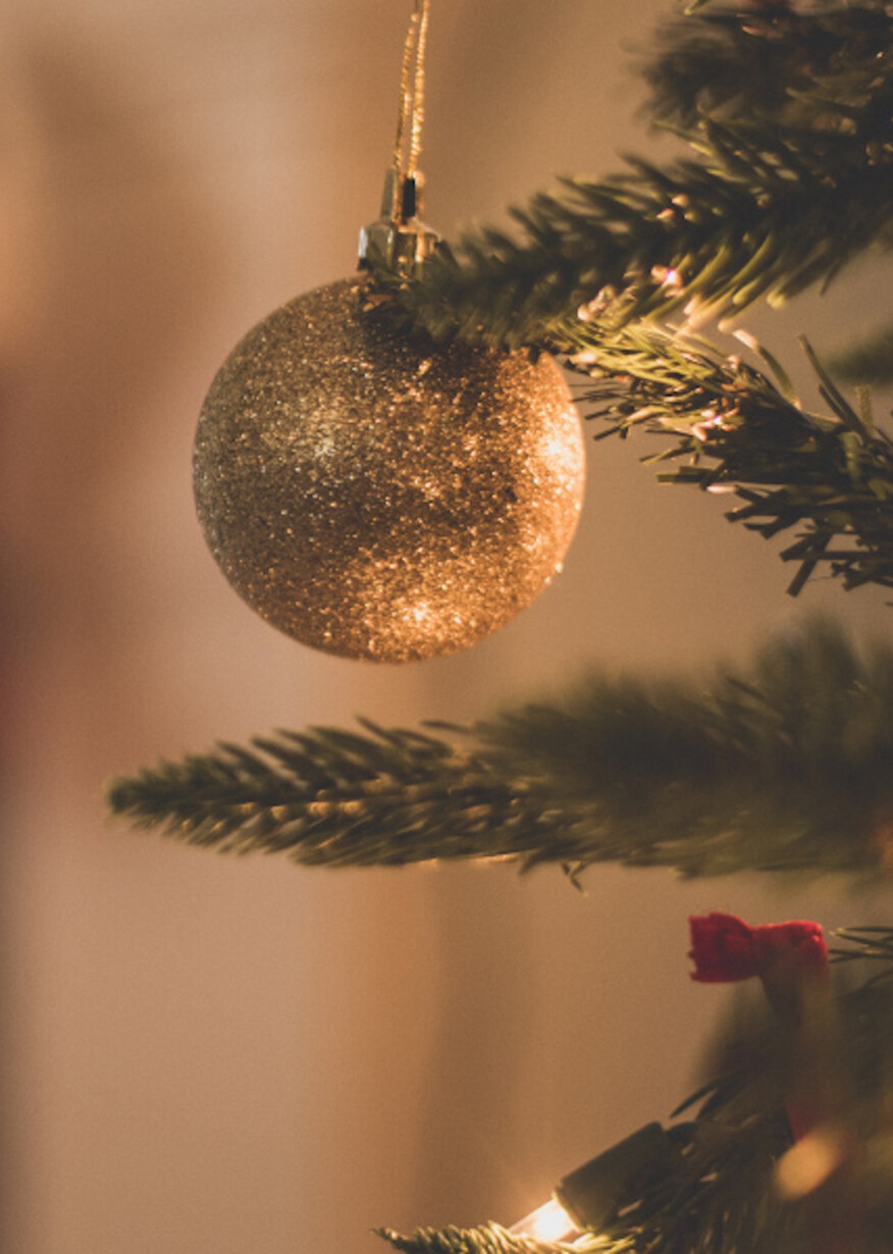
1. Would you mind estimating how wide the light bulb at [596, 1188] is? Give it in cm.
It's about 0.8cm across.
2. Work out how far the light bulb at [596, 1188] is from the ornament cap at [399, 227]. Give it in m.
Just about 0.166m.
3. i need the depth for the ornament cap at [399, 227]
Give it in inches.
The ornament cap at [399, 227] sits about 11.7in away.
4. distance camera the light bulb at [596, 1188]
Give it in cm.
Looks like 23.9cm.
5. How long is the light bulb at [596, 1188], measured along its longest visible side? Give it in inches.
1.0in end to end.
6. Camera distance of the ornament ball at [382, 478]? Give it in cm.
Depth: 27.4cm.
